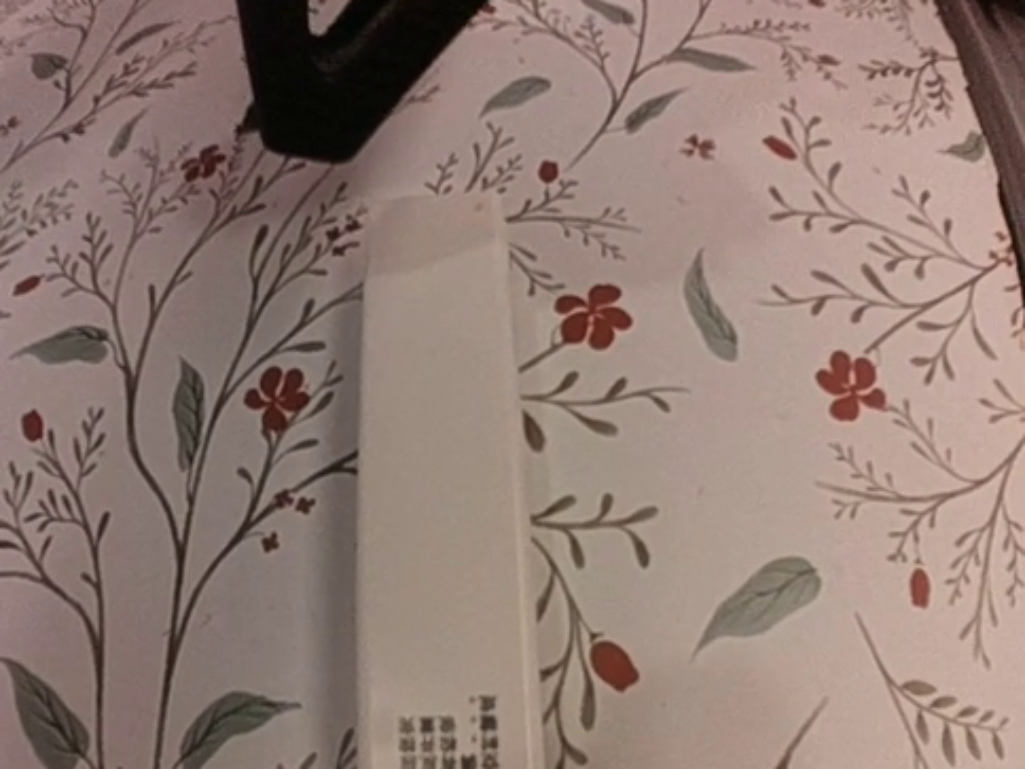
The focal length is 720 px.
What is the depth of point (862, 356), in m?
0.15
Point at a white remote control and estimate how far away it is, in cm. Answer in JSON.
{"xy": [441, 585], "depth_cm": 11.2}
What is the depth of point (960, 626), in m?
0.13
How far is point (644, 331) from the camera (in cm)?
15.8
